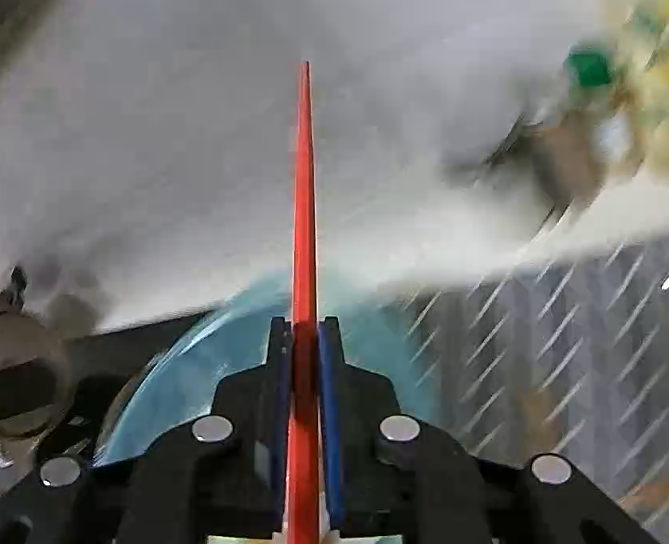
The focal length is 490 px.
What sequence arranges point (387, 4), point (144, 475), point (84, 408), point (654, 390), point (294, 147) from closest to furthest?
point (144, 475)
point (654, 390)
point (387, 4)
point (294, 147)
point (84, 408)

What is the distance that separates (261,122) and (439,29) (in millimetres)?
197

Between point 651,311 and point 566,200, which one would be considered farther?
point 566,200

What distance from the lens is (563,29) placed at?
1.081 feet

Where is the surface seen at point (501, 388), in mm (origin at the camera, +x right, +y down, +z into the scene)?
(116, 83, 320)

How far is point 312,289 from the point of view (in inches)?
5.52

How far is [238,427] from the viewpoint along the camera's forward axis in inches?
3.56

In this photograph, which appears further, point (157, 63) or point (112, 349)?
point (112, 349)

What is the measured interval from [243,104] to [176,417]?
0.295 metres

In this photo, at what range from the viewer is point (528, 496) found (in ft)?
0.234

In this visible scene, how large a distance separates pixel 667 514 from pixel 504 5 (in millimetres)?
370

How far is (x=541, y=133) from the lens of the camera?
0.323 metres

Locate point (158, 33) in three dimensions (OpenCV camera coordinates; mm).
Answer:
(-164, -219, 396)

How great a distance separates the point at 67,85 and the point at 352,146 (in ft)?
1.063

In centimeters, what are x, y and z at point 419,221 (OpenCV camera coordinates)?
(8.3, -4.8, 47.4)

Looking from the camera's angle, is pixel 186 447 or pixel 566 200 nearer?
pixel 186 447

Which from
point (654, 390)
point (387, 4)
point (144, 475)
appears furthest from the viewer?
point (387, 4)

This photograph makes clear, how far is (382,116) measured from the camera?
433 mm

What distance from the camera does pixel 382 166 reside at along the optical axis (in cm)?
48.0

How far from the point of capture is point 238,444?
85 millimetres

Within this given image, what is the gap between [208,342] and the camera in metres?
0.369

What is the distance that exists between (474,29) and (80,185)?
1.712 ft

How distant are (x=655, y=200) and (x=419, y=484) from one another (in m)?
0.359
